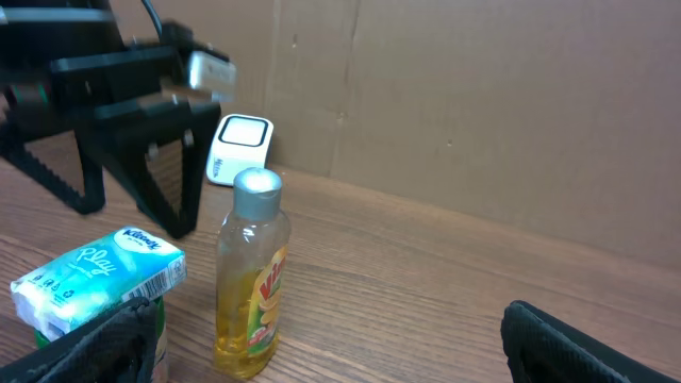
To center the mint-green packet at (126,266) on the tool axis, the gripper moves 10.8 centimeters left and 3.7 centimeters down.
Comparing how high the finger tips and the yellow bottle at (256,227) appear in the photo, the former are lower.
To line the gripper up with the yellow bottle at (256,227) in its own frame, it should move 5.2 centimeters left and 4.3 centimeters down.
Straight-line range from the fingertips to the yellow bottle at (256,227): 13.8 centimeters.
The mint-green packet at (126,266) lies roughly 13.4 centimeters from the fingertips.
